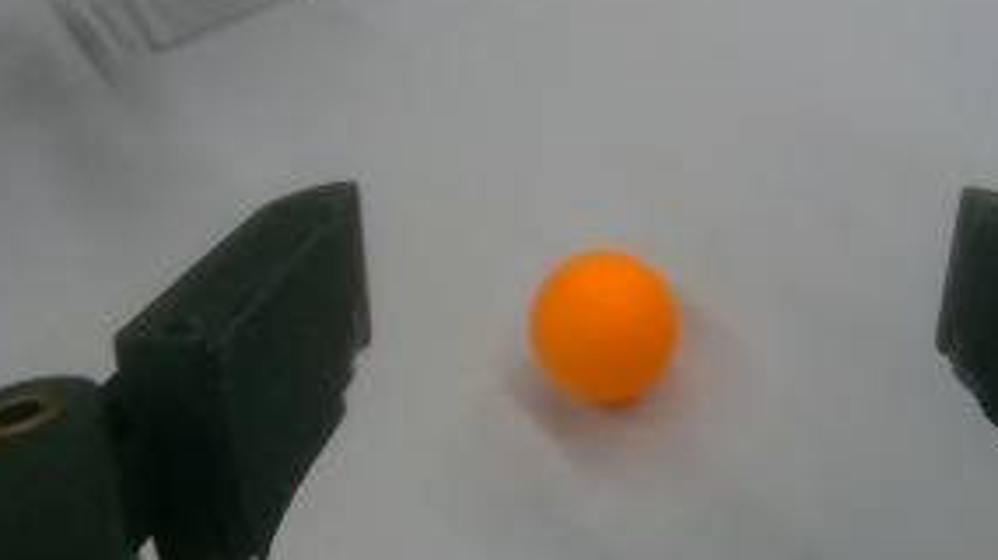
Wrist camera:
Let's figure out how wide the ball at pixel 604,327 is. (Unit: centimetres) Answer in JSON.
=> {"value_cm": 3.9}
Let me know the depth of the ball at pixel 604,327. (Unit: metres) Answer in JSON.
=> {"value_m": 0.193}
